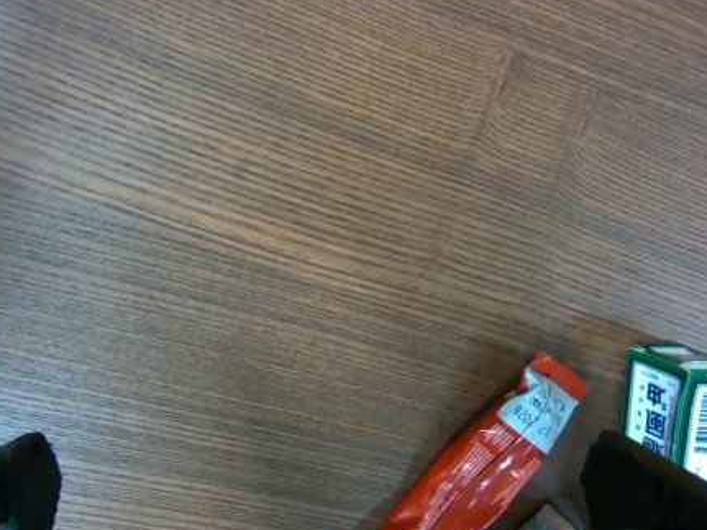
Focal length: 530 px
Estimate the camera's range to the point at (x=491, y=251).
about 8.0 in
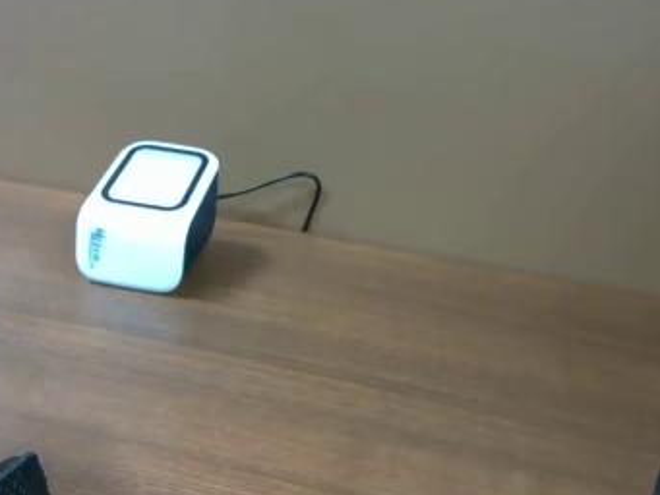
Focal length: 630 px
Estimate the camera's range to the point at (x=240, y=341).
about 18.0 in
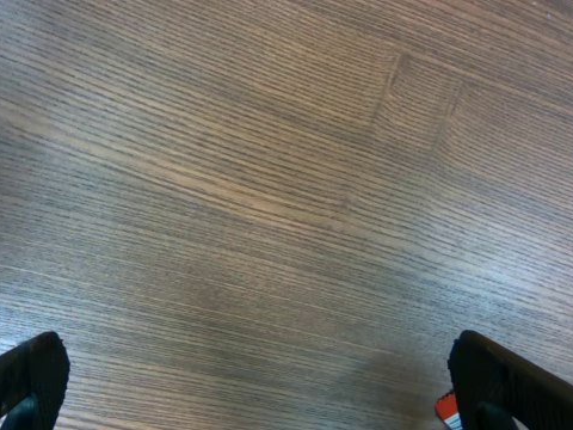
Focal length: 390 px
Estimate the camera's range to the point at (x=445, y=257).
about 8.5 in
